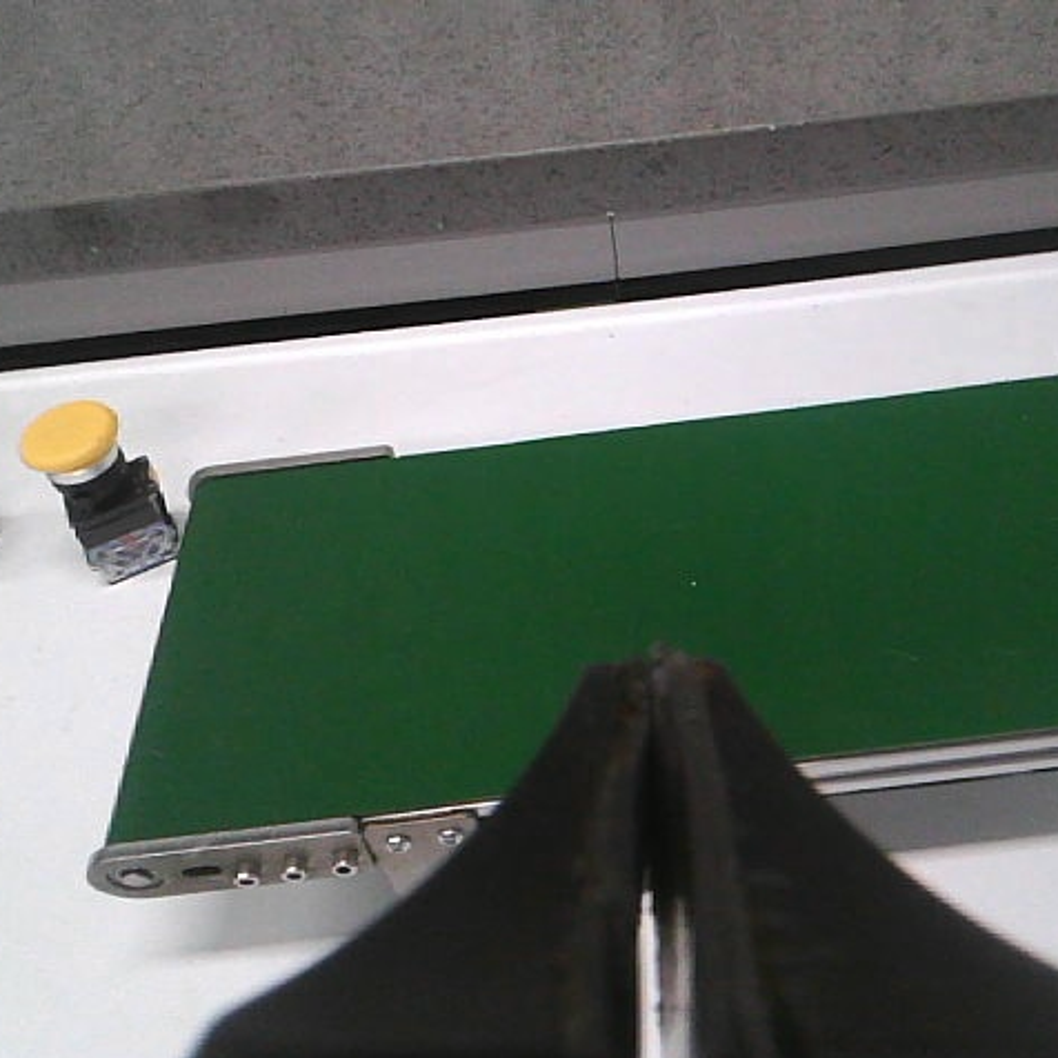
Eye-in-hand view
Q: width of the yellow button more than 1.6cm? (yes/no)
A: Yes.
Q: which way would the yellow button have to go, left or right, to be in the middle of the frame horizontally?
A: Right.
